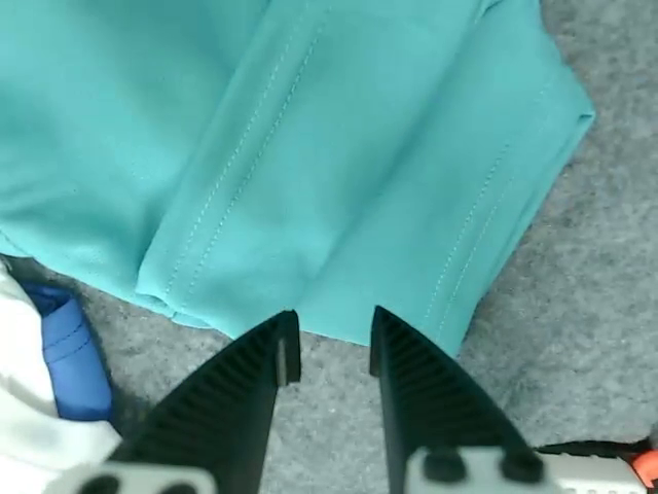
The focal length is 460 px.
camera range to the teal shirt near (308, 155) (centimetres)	15.5
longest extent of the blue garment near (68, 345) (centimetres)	5.7
